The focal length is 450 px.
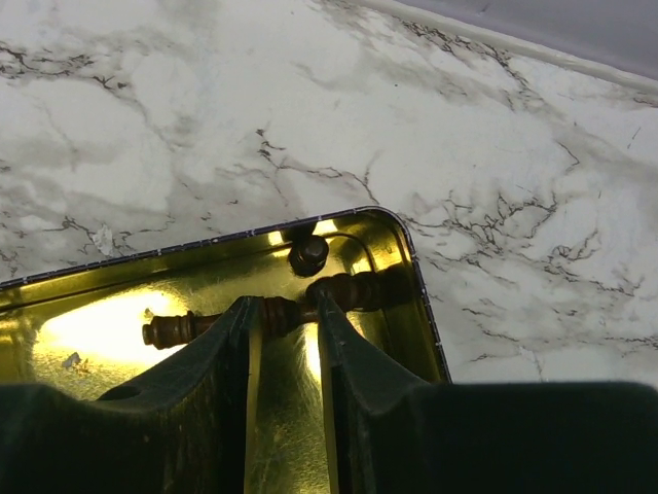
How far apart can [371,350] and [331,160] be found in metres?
0.127

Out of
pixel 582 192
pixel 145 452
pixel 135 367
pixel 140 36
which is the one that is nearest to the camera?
pixel 145 452

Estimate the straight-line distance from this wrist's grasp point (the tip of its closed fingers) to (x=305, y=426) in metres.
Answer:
0.066

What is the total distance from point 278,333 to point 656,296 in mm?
187

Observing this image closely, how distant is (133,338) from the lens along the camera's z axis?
178 millimetres

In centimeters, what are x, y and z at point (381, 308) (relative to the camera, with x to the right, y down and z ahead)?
(2.2, 2.5, 18.7)

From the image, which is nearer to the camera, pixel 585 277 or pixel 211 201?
pixel 211 201

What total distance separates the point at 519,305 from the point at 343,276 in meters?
0.088

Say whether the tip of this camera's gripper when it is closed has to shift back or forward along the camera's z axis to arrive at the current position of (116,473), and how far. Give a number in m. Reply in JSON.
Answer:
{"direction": "back", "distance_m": 0.102}

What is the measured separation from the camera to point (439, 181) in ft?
0.707

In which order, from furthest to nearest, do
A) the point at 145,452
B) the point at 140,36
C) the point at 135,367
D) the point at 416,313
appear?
the point at 140,36 > the point at 135,367 > the point at 416,313 > the point at 145,452

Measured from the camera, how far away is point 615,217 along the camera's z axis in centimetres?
22.9

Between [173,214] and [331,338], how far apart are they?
116 mm

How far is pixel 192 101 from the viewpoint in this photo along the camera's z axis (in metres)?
0.201

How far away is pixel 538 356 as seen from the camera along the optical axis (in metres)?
0.210

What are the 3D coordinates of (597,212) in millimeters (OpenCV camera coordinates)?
(133, -17, 228)

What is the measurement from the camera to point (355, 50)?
0.219 metres

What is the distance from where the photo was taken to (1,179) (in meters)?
0.181

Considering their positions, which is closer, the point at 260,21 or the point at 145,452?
the point at 145,452

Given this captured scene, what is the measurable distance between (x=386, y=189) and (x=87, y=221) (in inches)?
5.23

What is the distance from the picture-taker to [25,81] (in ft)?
0.620

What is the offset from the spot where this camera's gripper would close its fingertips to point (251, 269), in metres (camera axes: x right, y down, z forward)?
(-0.020, -0.010, 0.042)

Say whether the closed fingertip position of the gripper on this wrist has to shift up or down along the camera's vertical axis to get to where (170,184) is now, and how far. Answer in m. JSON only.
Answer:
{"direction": "up", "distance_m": 0.047}

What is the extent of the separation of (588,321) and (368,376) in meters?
0.178

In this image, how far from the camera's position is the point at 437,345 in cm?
14.3

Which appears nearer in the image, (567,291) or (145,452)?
(145,452)

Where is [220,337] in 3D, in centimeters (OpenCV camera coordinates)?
(-2.5, 2.1, 10.3)
